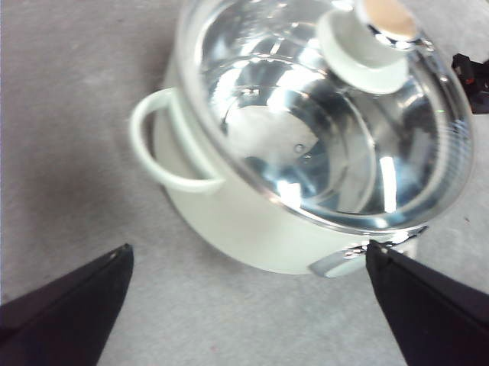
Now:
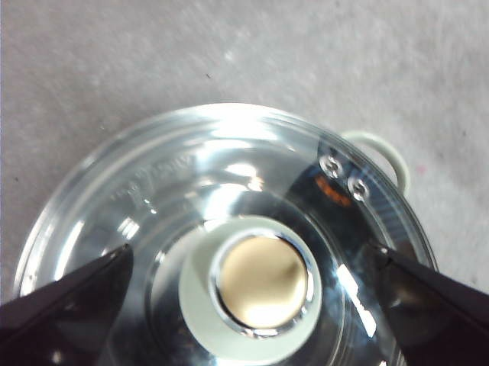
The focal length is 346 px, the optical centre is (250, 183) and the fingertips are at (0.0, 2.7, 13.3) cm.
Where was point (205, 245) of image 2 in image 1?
[341, 14]
